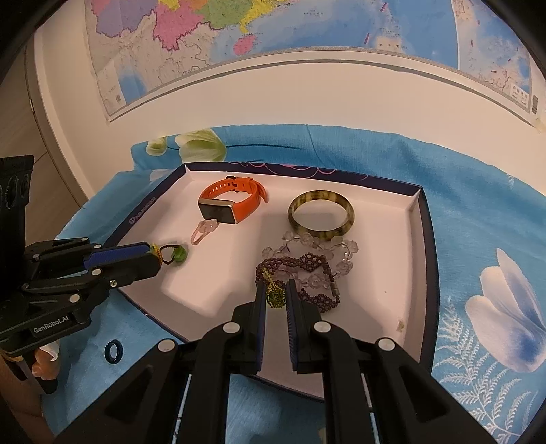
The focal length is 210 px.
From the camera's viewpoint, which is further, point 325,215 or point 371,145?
point 371,145

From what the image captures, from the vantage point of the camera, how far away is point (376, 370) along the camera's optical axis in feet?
0.193

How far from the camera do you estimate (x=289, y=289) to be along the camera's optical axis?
0.365 feet

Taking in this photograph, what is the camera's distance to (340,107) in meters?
0.224

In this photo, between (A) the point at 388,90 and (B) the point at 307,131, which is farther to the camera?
(B) the point at 307,131

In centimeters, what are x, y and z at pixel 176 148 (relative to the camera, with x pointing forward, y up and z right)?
(35.7, 17.5, -19.3)

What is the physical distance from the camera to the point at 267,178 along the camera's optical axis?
9.01 inches

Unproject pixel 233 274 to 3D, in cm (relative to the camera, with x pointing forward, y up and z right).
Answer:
(16.7, -3.1, -3.3)

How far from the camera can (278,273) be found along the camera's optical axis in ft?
0.496

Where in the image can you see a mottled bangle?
(321, 212)

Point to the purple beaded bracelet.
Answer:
(309, 267)

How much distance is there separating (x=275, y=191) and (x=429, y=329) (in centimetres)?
19.4

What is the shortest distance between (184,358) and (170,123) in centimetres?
43.5

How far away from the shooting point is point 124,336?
0.136m

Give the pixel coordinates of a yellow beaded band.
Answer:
(275, 298)

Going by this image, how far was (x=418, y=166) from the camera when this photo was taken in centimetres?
20.5

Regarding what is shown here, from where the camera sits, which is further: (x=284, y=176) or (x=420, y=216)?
(x=284, y=176)

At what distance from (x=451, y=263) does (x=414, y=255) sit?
0.040 m

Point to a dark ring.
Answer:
[113,351]

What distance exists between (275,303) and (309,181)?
5.15 inches

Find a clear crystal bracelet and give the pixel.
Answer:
(317, 243)

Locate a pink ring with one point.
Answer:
(203,231)

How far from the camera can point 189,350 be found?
0.236 ft
